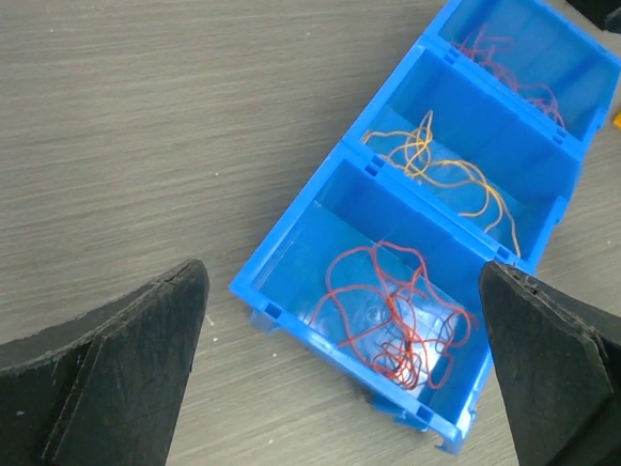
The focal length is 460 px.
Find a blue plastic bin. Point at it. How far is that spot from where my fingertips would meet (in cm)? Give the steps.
Where the fingertips would meet: pixel (349, 267), depth ≈ 14.9 cm
Blue plastic bin: pixel (354, 208), depth ≈ 44.9 cm
Forward = object depth − fingertip depth = 44.9 − 14.9 = 30.0 cm
Right of the fingertips ≈ -0.1 cm
Down from the fingertips ≈ -2.0 cm
Straight-line distance = √(forward² + right² + down²) = √(30.0² + (-0.1)² + (-2.0)²) = 30.1 cm
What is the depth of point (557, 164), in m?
0.48
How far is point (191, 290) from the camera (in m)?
0.13
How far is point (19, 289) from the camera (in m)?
0.39
